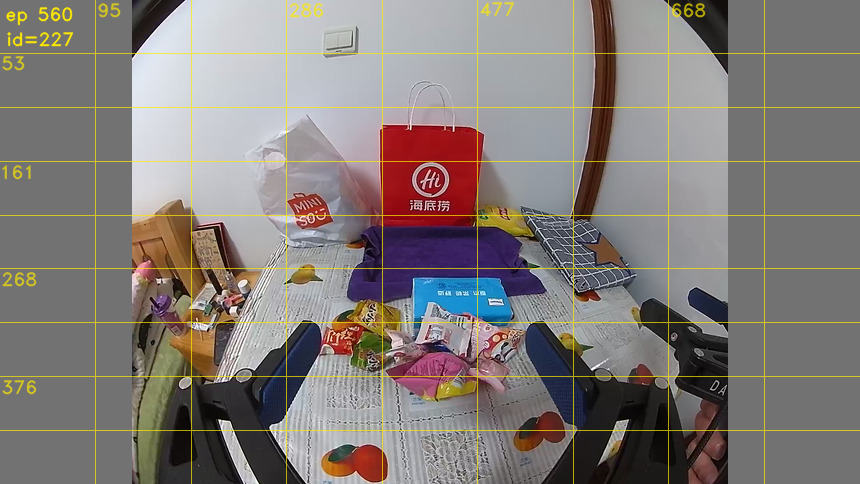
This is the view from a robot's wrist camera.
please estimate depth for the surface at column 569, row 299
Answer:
Relative to the camera, the surface at column 569, row 299 sits at a depth of 452 millimeters.
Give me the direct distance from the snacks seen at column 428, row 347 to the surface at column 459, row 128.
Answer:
The estimated distance from the surface at column 459, row 128 to the snacks seen at column 428, row 347 is 519 millimeters.
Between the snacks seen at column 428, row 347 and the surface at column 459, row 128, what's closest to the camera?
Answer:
Looking at the snacks seen at column 428, row 347 and the surface at column 459, row 128, the camera sits closer to the snacks seen at column 428, row 347.
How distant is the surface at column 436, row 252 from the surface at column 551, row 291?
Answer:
From the surface at column 551, row 291 to the surface at column 436, row 252 it is 279 millimeters.
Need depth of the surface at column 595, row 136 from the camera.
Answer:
In this image, the depth of the surface at column 595, row 136 is roughly 622 millimeters.
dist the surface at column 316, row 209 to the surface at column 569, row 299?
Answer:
The Euclidean distance from the surface at column 316, row 209 to the surface at column 569, row 299 measures 594 millimeters.
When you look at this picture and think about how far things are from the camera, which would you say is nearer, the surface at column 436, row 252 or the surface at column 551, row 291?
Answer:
Comparing the surface at column 436, row 252 and the surface at column 551, row 291, the smaller distance from the camera belongs to the surface at column 551, row 291.
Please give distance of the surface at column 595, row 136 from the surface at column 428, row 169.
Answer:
The straight-line distance between the surface at column 595, row 136 and the surface at column 428, row 169 is 594 millimeters.
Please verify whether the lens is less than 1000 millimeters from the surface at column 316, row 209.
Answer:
Yes
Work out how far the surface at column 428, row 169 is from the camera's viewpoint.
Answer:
From the viewpoint of this photo, the surface at column 428, row 169 is 534 millimeters away.
